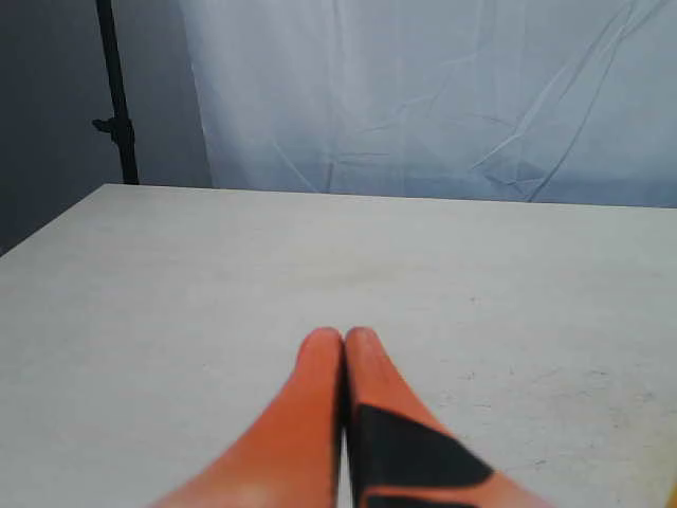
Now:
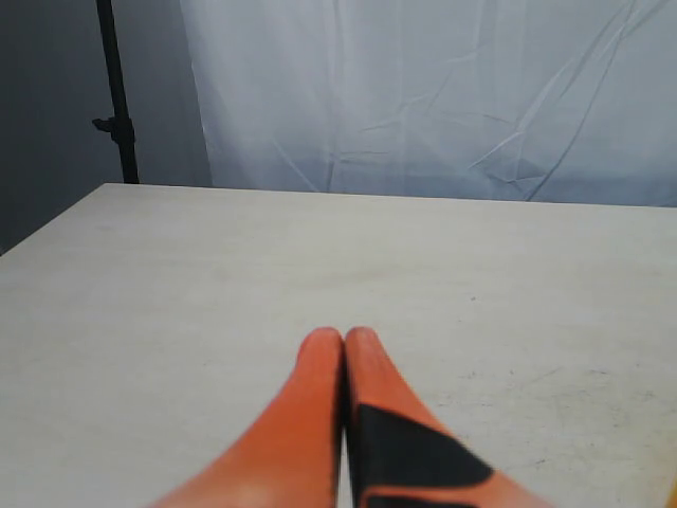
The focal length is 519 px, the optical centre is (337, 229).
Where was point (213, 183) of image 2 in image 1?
[213, 184]
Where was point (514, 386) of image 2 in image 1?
[514, 387]
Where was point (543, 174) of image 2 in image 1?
[543, 175]
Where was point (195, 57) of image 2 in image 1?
[195, 58]
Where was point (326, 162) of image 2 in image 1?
[325, 163]
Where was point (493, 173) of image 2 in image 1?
[493, 174]
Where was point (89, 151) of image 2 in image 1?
[89, 152]
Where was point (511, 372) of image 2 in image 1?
[511, 372]
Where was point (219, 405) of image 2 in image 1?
[218, 406]
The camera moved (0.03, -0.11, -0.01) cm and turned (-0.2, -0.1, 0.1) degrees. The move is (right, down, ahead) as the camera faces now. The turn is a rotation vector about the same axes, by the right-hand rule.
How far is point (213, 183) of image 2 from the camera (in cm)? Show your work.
Same point in image 1: (213, 184)
Lens distortion: small
With the camera's turn undone = (213, 184) rotated by (0.2, 0.1, -0.1) degrees = (214, 182)
Disparity in x = 214 - 213 = 1 px, too small to triangulate
Estimated depth ≈ 80.5 cm
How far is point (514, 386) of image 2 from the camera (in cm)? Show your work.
Same point in image 1: (514, 387)
Lens distortion: small
With the camera's turn undone = (514, 387) rotated by (0.2, 0.1, -0.1) degrees = (515, 385)
Disparity in x = 515 - 514 = 1 px, too small to triangulate
Estimated depth ≈ 38.3 cm
